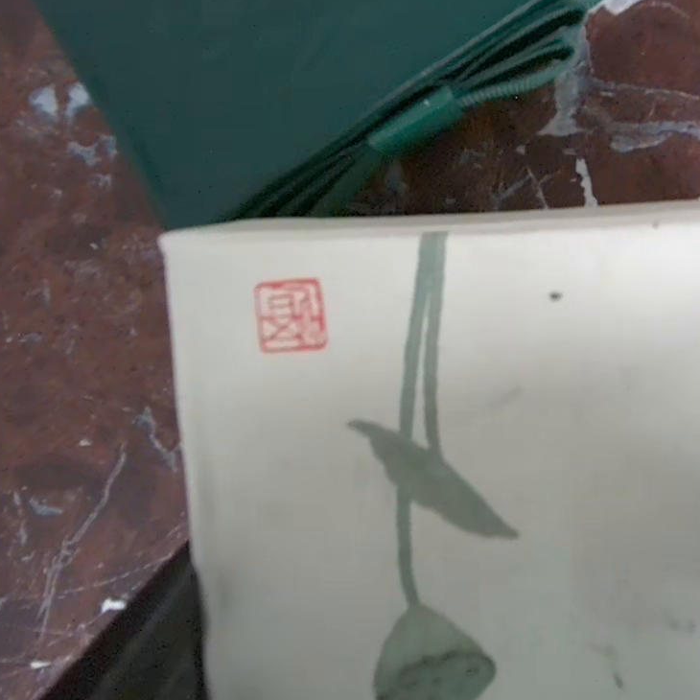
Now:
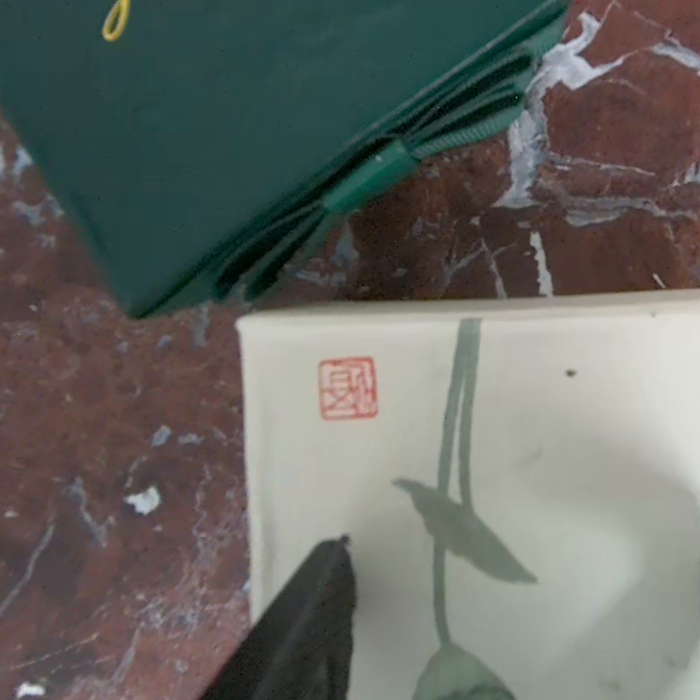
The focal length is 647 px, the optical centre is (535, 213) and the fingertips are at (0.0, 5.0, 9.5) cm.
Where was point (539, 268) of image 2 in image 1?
[585, 195]
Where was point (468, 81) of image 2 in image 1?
[518, 32]
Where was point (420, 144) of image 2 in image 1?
[469, 92]
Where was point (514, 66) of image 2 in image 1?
[564, 20]
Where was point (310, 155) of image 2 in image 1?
[360, 99]
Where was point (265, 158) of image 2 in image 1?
[321, 91]
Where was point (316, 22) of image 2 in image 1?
out of view
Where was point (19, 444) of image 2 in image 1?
[89, 377]
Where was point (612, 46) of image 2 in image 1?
out of view
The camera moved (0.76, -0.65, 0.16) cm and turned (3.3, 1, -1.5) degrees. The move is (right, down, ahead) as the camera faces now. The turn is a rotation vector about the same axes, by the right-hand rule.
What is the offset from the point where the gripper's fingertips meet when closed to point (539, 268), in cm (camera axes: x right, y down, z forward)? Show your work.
Same point in image 1: (585, 195)
Lens distortion: small
Corrected for the turn = (585, 195) rotated by (-3.3, -1, 1.5) degrees = (574, 233)
Shift in x = 574 − 539 = 35 px
Pixels from centre = 574 − 535 = 39 px
Depth = (focal length × move right − pixels from centre × move ahead) / shift = (647 × 0.76 − 39 × 0.16) / 35 = (491.72 − 6.24) / 35 = 485.48 / 35 = 13.9 cm
Right of the camera = (x − centre x) × depth / focal length = (539 − 535) × 13.9 / 647 = 0.1 cm
Down from the camera = (y − centre y) × depth / focal length = (268 − 213) × 13.9 / 647 = 1.2 cm
Offset = (right, down, depth) − fingertips = (0.1, 1.2, 13.9) − (0.0, 5.0, 9.5) = (0.1, -3.8, 4.4) cm
Would the fingertips close on that exact spot? no
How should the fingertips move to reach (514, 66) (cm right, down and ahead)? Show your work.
Same point in image 1: (564, 20)
Lens distortion: small
Corrected for the turn = (564, 20) rotated by (-3.3, -1, 1.5) degrees = (557, 61)
Shift in x = 557 − 514 = 43 px
Pixels from centre = 557 − 535 = 22 px
Depth = (focal length × move right − pixels from centre × move ahead) / shift = (647 × 0.76 − 22 × 0.16) / 43 = (491.72 − 3.52) / 43 = 488.2 / 43 = 11.4 cm
Right of the camera ≈ -0.4 cm
Down from the camera ≈ -2.4 cm
Offset = (right, down, depth) − fingertips = (-0.4, -2.4, 11.4) − (0.0, 5.0, 9.5) = (-0.4, -7.4, 1.9) cm
Would the fingertips close on that exact spot? no
